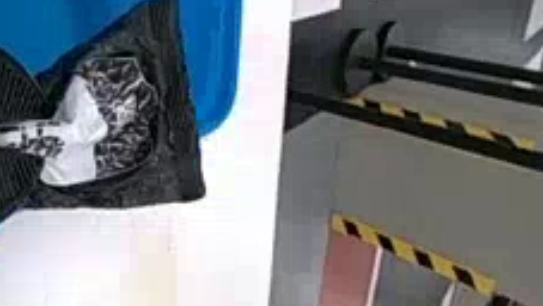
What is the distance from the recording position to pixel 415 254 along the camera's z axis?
2.603 m

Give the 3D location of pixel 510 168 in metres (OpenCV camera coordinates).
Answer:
(0.960, 0.061, 2.236)

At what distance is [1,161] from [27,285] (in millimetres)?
191

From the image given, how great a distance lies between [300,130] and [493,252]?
3.263ft

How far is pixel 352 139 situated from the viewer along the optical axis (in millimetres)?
2595

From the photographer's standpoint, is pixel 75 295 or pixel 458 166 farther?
pixel 458 166

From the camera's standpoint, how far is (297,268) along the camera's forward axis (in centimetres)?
271.2

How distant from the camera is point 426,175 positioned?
2.442 meters

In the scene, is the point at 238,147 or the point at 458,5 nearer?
the point at 238,147

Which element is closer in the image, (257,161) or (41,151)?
(41,151)

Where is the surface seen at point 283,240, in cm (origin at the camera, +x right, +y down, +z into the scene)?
(4.7, 40.8, 246.7)

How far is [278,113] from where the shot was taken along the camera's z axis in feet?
1.670

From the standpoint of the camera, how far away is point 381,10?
2608 millimetres

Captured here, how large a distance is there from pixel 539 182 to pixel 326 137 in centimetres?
87.2

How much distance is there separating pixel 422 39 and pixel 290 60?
4.941 ft

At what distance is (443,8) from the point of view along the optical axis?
11.176ft

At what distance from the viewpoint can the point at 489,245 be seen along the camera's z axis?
2.381 metres

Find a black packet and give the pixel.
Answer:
[173,96]
